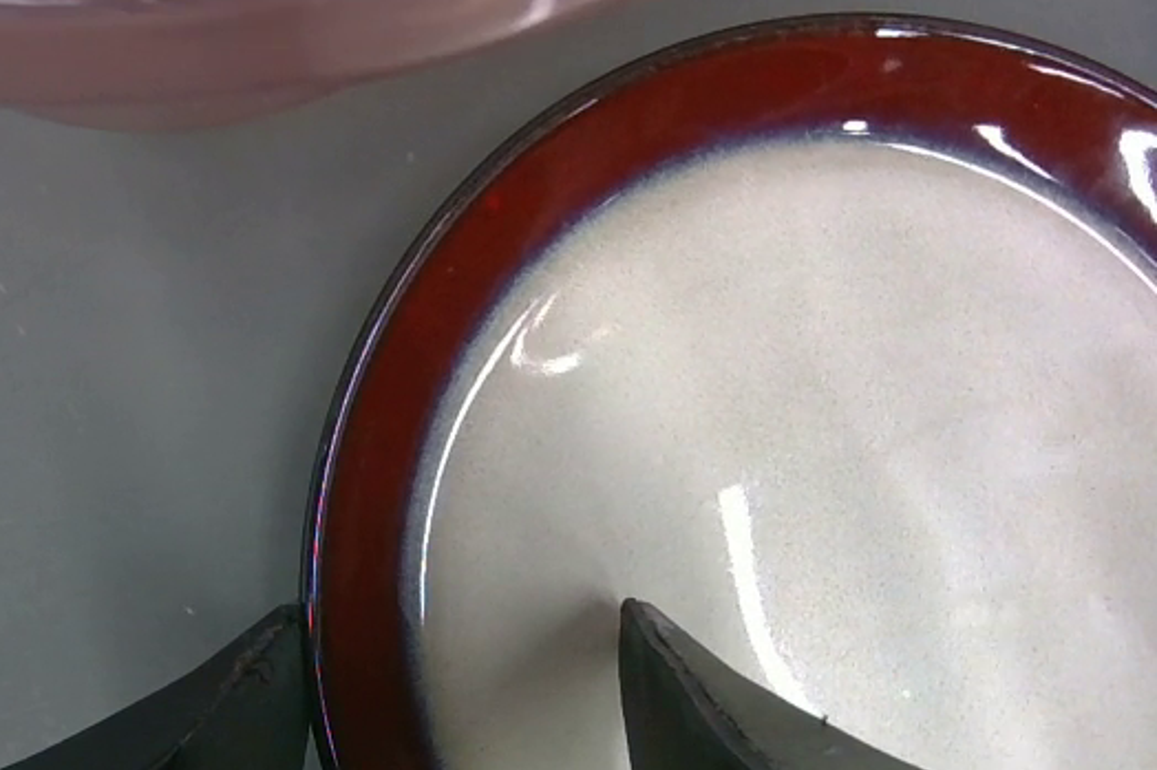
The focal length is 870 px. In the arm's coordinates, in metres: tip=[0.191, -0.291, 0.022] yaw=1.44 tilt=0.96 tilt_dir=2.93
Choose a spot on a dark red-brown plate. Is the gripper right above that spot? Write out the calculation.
Dark red-brown plate: pixel (928, 82)
Going straight down, the gripper lands at: (466, 626)
Error right in the image ≈ 0.085 m
Error up in the image ≈ 0.098 m
Image right, in the arm's axes = (cos(yaw), sin(yaw)) = (cos(1.44), sin(1.44)) = (0.130, 0.991)
Image up, in the arm's axes = (-sin(yaw), cos(yaw)) = (-0.991, 0.130)
Move = error right * image right + error up * image up = 0.085 * (0.130, 0.991) + 0.098 * (-0.991, 0.130) = (-0.086, 0.097) m
New position = tip + move = (0.191, -0.291) + (-0.086, 0.097) = (0.105, -0.194) m
Length of the move = sqrt((-0.086)^2 + 0.097^2) = 0.130 m
Lined up (within 0.02 m)? 0.130 >= 0.02, so no
